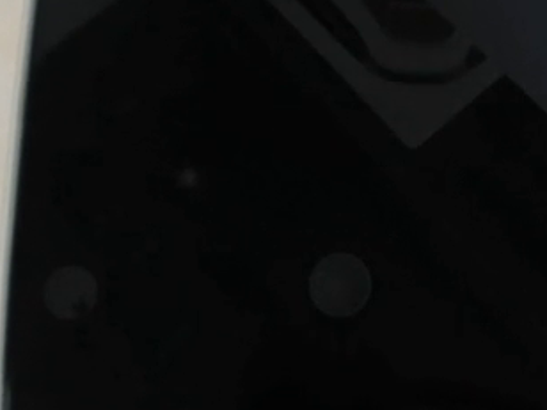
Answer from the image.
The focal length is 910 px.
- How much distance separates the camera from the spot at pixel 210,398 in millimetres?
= 100
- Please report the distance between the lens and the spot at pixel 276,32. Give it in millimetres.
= 110
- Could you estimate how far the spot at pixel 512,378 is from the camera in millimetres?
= 100
